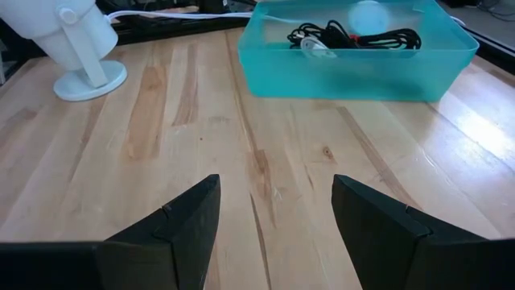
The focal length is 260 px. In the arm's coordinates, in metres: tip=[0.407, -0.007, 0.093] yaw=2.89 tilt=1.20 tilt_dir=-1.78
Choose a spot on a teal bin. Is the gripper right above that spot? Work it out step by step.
Teal bin: at (392, 75)
Spot straight below the gripper: (290, 283)
Gap right in the picture ≈ 0.129 m
Gap up in the picture ≈ 0.191 m
Picture right, in the arm's axes = (cos(yaw), sin(yaw)) = (cos(2.89), sin(2.89)) = (-0.969, 0.249)
Picture up, in the arm's axes = (-sin(yaw), cos(yaw)) = (-0.249, -0.969)
Move = gap right · picture right + gap up · picture up = 0.129 · (-0.969, 0.249) + 0.191 · (-0.249, -0.969) = (-0.173, -0.153) m
Goal = tip + move = (0.407, -0.007) + (-0.173, -0.153) = (0.234, -0.160) m
Distance to move = √((-0.173)² + (-0.153)²) = 0.231 m
Lined up (within 0.02 m)? 0.231 ≥ 0.02, so no
